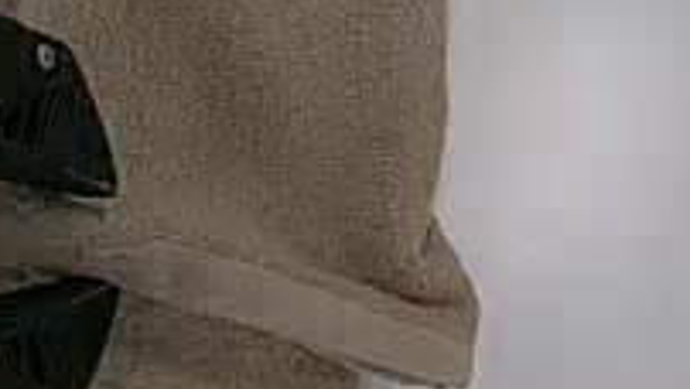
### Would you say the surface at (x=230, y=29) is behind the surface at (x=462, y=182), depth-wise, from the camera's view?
nope

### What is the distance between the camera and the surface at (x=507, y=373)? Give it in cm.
28.9 cm

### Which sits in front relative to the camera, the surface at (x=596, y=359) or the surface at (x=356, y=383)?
the surface at (x=356, y=383)

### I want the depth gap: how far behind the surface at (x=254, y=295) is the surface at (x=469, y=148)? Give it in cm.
9.1 cm

